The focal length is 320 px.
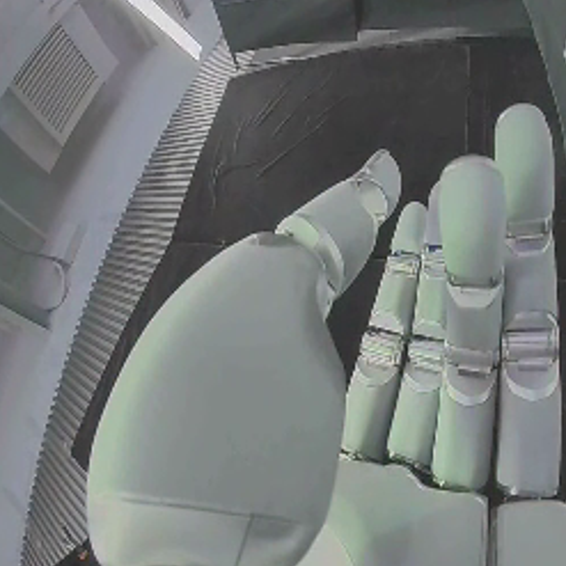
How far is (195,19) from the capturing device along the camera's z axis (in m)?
2.233

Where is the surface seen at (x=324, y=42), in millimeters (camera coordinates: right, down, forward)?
(159, -838, 1194)

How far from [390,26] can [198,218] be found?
967mm

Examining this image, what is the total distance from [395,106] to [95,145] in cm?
182.1

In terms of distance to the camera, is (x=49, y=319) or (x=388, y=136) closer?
(x=388, y=136)

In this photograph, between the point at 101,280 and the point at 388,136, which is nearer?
the point at 388,136

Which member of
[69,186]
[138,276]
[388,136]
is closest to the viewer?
[388,136]

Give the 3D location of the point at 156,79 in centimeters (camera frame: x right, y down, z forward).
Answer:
(-88.8, -110.4, 189.5)

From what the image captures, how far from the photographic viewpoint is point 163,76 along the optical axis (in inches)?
73.87

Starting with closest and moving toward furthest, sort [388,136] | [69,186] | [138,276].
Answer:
1. [388,136]
2. [138,276]
3. [69,186]

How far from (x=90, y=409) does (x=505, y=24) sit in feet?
6.211

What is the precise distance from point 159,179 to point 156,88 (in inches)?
31.81

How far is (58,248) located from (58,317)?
35.5 centimetres

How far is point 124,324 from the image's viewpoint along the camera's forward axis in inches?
43.21

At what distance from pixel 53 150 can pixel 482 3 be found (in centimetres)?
218.8

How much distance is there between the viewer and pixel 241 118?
4.213 feet

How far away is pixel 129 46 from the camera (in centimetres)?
200.5

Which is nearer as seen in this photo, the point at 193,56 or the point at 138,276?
the point at 138,276

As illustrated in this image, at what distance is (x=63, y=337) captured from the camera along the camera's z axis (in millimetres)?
1268

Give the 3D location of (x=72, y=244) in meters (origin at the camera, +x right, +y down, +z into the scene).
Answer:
(-1.130, -0.162, 1.472)

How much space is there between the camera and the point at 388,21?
1.017 metres

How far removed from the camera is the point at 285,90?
1.222 m

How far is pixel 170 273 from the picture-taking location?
1.090 metres
